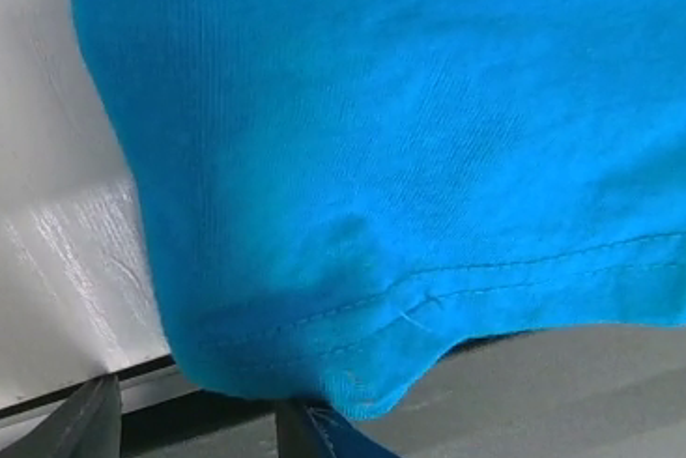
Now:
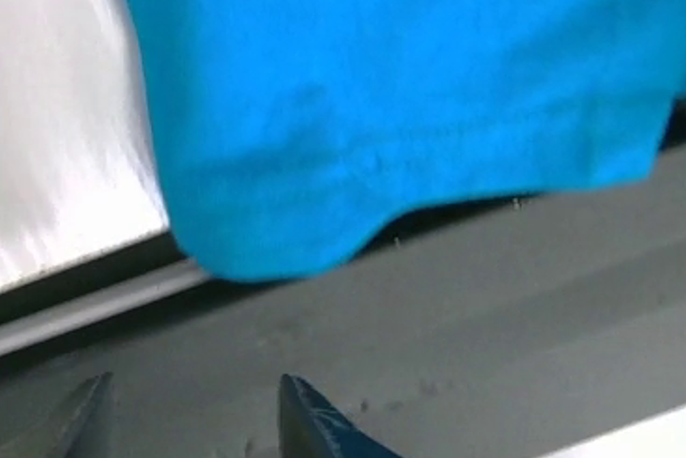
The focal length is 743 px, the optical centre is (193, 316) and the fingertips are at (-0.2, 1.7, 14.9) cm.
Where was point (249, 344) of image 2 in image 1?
[259, 455]
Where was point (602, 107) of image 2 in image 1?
out of view
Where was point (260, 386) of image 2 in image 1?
out of view
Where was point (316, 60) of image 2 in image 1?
[359, 191]
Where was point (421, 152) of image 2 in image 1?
[479, 285]
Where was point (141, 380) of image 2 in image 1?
out of view
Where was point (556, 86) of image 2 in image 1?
[653, 216]
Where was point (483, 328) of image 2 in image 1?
[527, 431]
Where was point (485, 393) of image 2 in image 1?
out of view
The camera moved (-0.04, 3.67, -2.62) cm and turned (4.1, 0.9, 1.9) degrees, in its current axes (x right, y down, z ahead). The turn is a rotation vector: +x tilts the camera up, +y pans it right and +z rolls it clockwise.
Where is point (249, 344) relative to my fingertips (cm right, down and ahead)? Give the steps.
Match in image 1: (259, 455)
Lens distortion: small
Without the rotation = (259, 455) rotated by (-4.1, -0.9, -1.9) degrees = (254, 509)
Disparity in y = 509 - 344 = 165 px
Pixels from centre = 509 - 316 = 193 px
Depth = (focal length * move down - pixels from centre * move ahead) / disparity = (743 * 3.67 - 193 * (-2.62)) / 165 = (2726.81 - (-505.66)) / 165 = 3232.47 / 165 = 19.6 cm
Right of the camera = (x - centre x) * depth / focal length = (249 - 193) * 19.6 / 743 = 1.5 cm
Down from the camera = (y - centre y) * depth / focal length = (344 - 316) * 19.6 / 743 = 0.7 cm
From the fingertips = (right, down, depth) - fingertips = (1.5, 0.7, 19.6) - (-0.2, 1.7, 14.9) = (1.7, -1.0, 4.7) cm
Between the fingers? no
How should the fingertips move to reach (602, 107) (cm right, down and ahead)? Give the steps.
Match in image 1: out of view, so can't triangulate
Estimated depth ~ 15.4 cm
Right of the camera = (x - centre x) * depth / focal length = (602 - 193) * 15.4 / 743 = 8.5 cm
Down from the camera = (y - centre y) * depth / focal length = (107 - 316) * 15.4 / 743 = -4.3 cm
From the fingertips = (right, down, depth) - fingertips = (8.5, -4.3, 15.4) - (-0.2, 1.7, 14.9) = (8.7, -6.0, 0.5) cm
Between the fingers? no
